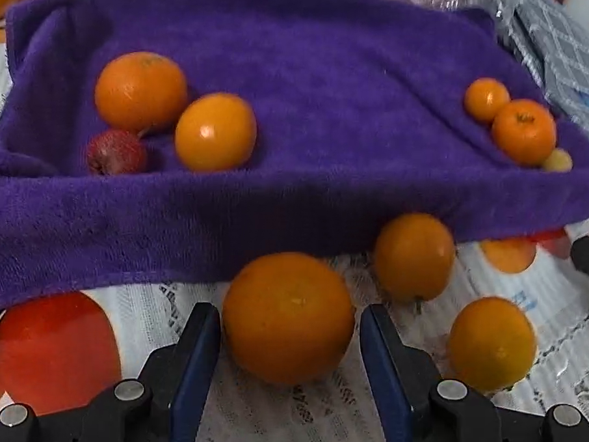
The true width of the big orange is 0.038 meters.
